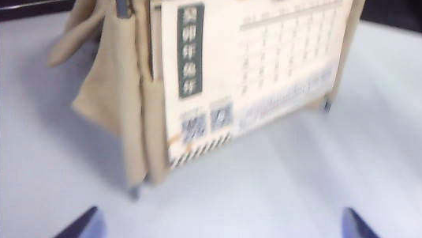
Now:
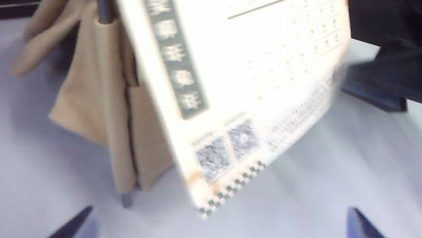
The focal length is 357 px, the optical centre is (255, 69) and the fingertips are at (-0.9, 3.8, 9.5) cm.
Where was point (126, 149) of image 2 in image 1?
[137, 134]
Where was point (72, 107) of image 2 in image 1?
[92, 97]
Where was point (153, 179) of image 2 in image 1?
[162, 167]
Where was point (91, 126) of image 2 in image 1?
[108, 113]
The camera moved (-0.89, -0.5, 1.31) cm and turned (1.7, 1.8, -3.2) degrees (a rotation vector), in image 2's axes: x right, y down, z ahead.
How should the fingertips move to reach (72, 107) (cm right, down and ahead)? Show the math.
Match in image 1: (92, 97)
Lens distortion: small
Corrected for the turn = (92, 97) rotated by (-1.7, -1.8, 3.2) degrees = (76, 99)
Shift in y = 99 − 107 = -8 px, too small to triangulate
Estimated depth ≈ 19.2 cm
Right of the camera = (x − centre x) × depth ÷ focal length = (72 − 255) × 19.2 ÷ 357 = -9.8 cm
Down from the camera = (y − centre y) × depth ÷ focal length = (107 − 69) × 19.2 ÷ 357 = 2.0 cm
Offset = (right, down, depth) − fingertips = (-9.8, 2.0, 19.2) − (-0.9, 3.8, 9.5) = (-8.9, -1.8, 9.7) cm
If I closed now, would that point be between the fingertips? no
